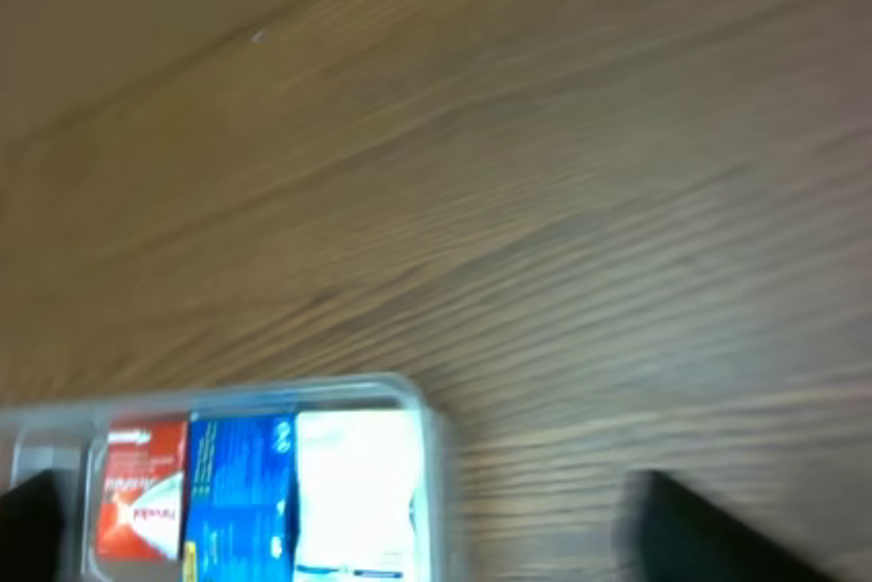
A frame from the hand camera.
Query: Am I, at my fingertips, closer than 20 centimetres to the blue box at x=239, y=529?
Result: No.
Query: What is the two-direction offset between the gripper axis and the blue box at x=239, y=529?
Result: 6.4 centimetres left, 24.4 centimetres down.
